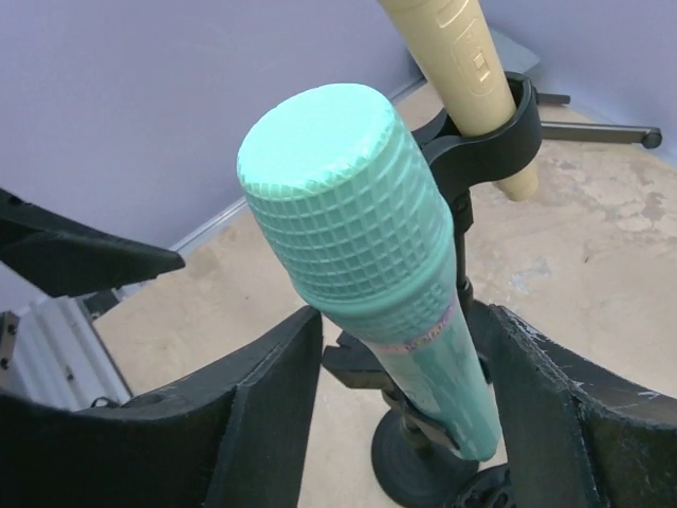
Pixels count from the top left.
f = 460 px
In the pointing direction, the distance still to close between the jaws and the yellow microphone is 0.104 m.
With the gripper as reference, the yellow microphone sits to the right.
